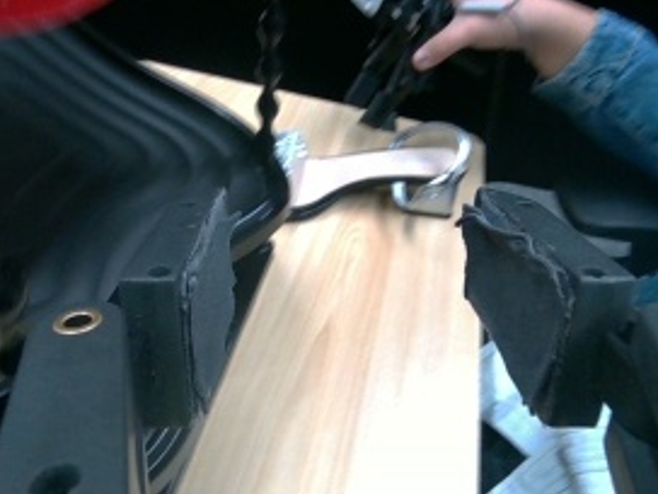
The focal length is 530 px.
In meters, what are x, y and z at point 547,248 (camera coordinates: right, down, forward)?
(0.035, 0.000, 0.085)

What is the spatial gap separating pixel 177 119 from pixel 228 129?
37mm

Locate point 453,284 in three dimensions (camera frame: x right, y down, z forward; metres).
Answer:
(0.109, 0.033, 0.465)

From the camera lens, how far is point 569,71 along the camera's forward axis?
491 mm

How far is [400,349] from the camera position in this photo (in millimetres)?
407

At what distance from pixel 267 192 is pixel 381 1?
9.23 inches

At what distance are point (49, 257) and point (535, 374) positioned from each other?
26.6 cm

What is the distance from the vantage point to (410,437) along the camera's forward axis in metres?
0.357

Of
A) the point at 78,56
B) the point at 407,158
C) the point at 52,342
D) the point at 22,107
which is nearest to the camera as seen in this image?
the point at 52,342

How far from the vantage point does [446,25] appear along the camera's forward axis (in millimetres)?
489

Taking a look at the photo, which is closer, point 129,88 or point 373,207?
point 129,88

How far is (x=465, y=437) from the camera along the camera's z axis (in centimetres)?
36.3

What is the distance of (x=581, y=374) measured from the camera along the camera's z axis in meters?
0.082

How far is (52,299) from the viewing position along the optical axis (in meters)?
0.266

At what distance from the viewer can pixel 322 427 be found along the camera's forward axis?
354 mm

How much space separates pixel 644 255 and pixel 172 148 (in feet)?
1.501

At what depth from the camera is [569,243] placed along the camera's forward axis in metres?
0.087

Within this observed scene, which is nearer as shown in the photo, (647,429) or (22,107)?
(647,429)

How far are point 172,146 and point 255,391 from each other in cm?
17.7

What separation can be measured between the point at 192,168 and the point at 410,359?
0.699ft

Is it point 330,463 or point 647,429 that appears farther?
point 330,463

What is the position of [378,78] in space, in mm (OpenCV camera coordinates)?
(53, -182, 566)

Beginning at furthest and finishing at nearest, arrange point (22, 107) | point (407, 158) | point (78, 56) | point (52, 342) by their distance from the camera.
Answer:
point (407, 158) > point (78, 56) > point (22, 107) > point (52, 342)
